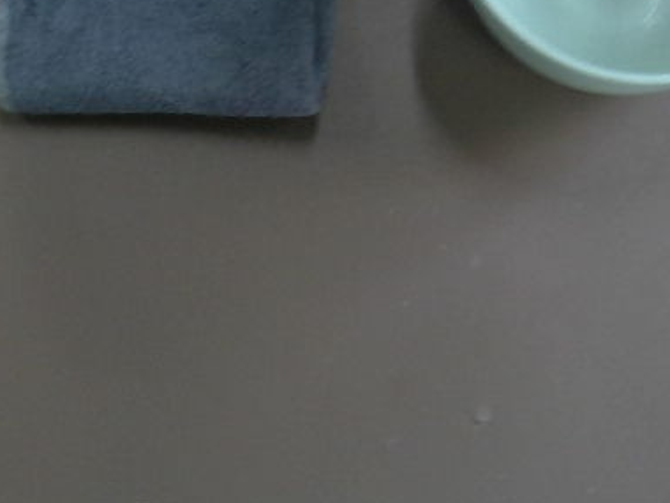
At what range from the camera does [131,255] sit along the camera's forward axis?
1.053 feet

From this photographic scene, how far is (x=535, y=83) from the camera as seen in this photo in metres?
0.322

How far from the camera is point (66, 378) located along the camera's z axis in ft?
1.033

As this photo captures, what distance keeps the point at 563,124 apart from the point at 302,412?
152 millimetres

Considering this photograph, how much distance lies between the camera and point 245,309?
315 mm

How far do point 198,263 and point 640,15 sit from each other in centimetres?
20.0

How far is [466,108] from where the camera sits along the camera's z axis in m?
0.322

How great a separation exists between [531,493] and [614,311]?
0.076 meters

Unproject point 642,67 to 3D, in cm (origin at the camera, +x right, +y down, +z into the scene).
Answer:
(11.7, -7.0, 30.4)

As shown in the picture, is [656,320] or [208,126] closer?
[656,320]

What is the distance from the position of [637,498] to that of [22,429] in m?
0.231

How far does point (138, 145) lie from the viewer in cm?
32.8

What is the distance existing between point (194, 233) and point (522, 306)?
129mm

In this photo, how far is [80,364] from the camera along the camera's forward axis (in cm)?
31.5

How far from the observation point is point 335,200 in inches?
12.58

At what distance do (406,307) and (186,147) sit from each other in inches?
4.17

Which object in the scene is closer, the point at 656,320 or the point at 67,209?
the point at 656,320

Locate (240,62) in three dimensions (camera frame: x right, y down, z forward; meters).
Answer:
(-0.036, -0.073, 0.324)

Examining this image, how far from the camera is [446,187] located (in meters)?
0.317

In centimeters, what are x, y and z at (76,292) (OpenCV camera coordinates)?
(-9.7, 1.6, 32.0)
